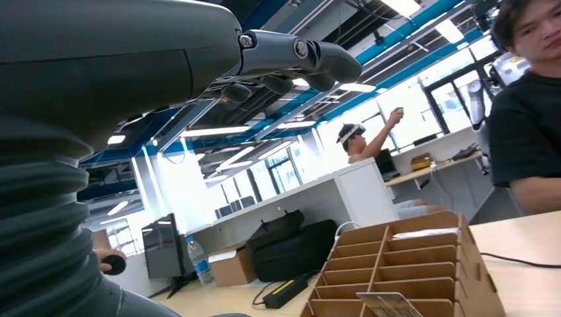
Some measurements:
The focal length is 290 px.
Q: what is distance between the spot at pixel 440,268 and the wooden slotted organizer at 410,271
[mm] A rough figure will do.
A: Roughly 36 mm.
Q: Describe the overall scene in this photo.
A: This is a bright, modern office or lab with blue beams and strip lights on the ceiling, seen at a tilt. A dark robotic hand and arm fill the left and top of the view, above a desk holding a brown slotted organizer, black bags, a box and a bottle. A person in a dark top is at the right edge, and another wearing a headset has an arm raised behind a partition.
Q: From where this photo was taken, how far away is the spot at pixel 296,257 in mm? A rough figure will do.
A: Roughly 822 mm.
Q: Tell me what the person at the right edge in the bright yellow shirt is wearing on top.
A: A black shirt, not a yellow one.
Q: Depth comparison between the spot at pixel 178,253 and the spot at pixel 410,271: which is farther?
A: The spot at pixel 178,253.
Q: From where this photo was taken, how far away is the wooden slotted organizer at 410,271 in mm? A rough figure will do.
A: Roughly 348 mm.
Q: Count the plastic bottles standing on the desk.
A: There is one plastic bottle on the desk.
